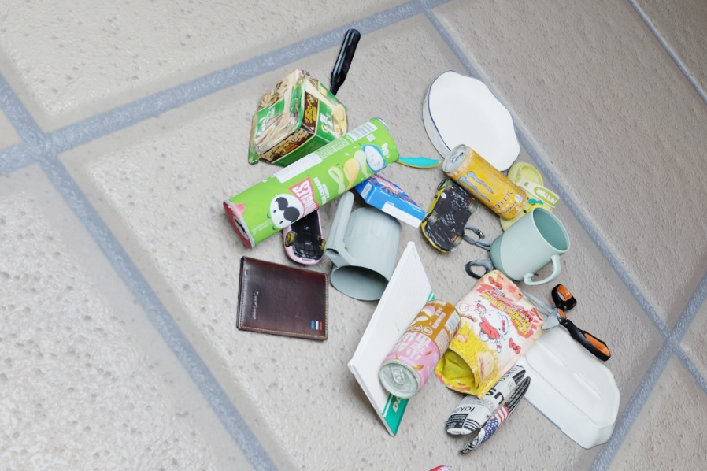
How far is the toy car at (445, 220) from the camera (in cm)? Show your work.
Edges: (462, 187), (433, 247)
Real size ≈ 10.5 cm
Size in pixels = √((462 − 433)² + (247 − 187)²) = 67 px
Focal length ≈ 720 px
Depth = focal length × real size / size in pixels = 720 × 10.5 / 67 = 112.8 cm
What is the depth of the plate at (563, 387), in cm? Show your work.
Edges: (526, 352), (614, 429)
Real size ≈ 18.5 cm
Size in pixels = √((614 − 526)² + (429 − 352)²) = 117 px
Depth = focal length × real size / size in pixels = 720 × 18.5 / 117 = 113.8 cm
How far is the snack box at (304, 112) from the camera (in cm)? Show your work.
Edges: (252, 119), (347, 119)
Real size ≈ 13.5 cm
Size in pixels = 347 − 252 = 95 px
Depth = focal length × real size / size in pixels = 720 × 13.5 / 95 = 102.3 cm
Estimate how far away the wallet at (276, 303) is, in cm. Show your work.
Edges: (237, 298), (328, 298)
Real size ≈ 11.6 cm
Size in pixels = 328 − 237 = 91 px
Depth = focal length × real size / size in pixels = 720 × 11.6 / 91 = 91.8 cm
